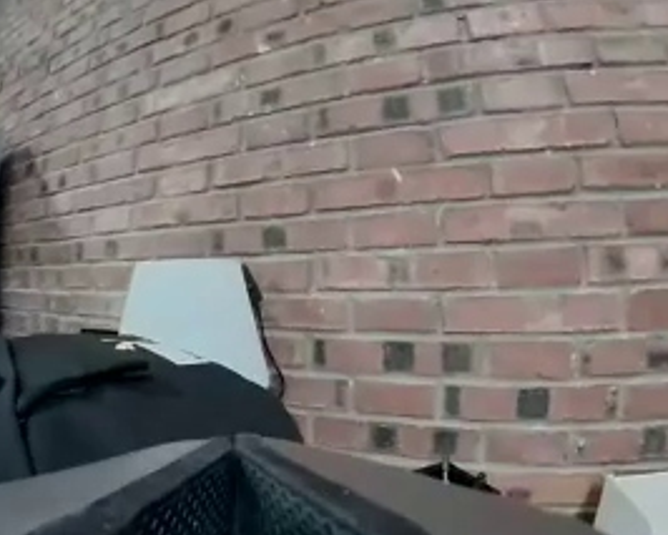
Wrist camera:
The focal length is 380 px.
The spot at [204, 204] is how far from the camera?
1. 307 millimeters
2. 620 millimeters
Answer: 2. 620 millimeters
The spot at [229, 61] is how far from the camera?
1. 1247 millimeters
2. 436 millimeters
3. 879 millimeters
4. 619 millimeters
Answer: 4. 619 millimeters
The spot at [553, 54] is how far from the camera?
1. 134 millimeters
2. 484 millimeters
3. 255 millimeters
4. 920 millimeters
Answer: 2. 484 millimeters
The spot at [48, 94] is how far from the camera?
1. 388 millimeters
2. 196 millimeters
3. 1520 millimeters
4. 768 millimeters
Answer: 4. 768 millimeters
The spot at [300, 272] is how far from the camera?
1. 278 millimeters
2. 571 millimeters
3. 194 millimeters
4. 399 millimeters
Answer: 2. 571 millimeters
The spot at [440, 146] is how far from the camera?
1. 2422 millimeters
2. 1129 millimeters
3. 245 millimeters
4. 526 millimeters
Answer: 4. 526 millimeters
